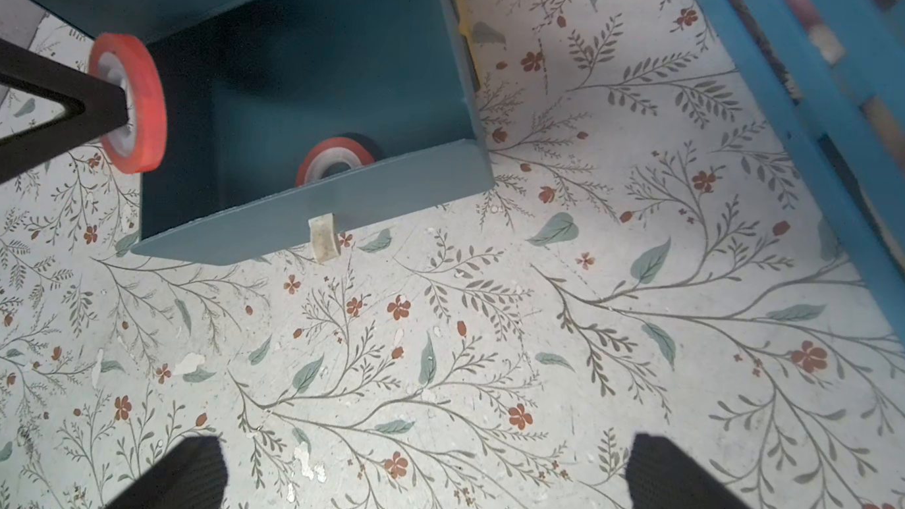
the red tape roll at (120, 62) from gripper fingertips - 20.5cm
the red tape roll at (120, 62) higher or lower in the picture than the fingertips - higher
